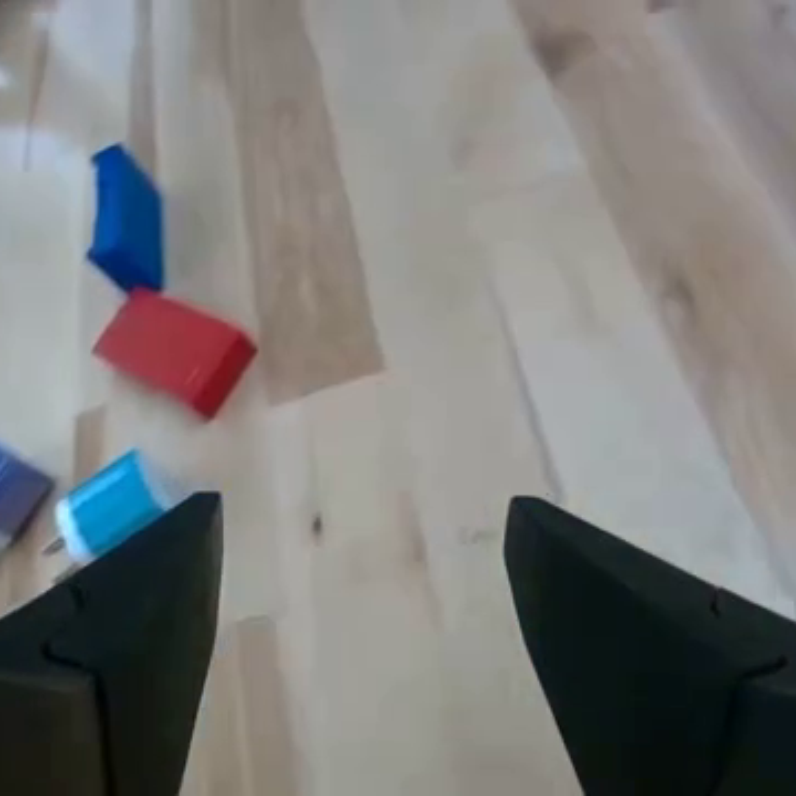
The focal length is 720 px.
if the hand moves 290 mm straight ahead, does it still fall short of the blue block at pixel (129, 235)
nope

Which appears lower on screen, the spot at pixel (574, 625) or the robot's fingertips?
the spot at pixel (574, 625)

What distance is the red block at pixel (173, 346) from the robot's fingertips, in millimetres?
184

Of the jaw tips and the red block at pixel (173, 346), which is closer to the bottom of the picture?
the jaw tips

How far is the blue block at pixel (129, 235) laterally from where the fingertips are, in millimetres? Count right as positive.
-82

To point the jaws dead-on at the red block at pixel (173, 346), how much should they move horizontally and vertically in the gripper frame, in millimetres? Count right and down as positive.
-60, 22

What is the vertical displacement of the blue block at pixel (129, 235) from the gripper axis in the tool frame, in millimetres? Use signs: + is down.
-15

